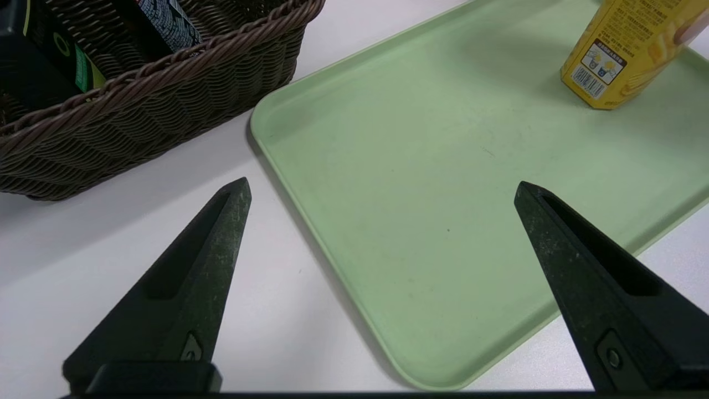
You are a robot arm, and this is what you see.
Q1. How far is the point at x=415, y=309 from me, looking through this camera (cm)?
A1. 24.5 centimetres.

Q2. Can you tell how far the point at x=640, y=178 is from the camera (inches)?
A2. 11.1 inches.

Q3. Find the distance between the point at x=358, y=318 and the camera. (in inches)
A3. 9.7 inches.

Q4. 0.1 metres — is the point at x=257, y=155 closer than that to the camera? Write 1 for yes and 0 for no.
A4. 0

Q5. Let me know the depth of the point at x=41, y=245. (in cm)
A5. 27.6 centimetres.

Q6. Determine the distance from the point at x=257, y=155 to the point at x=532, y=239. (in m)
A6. 0.244 metres.

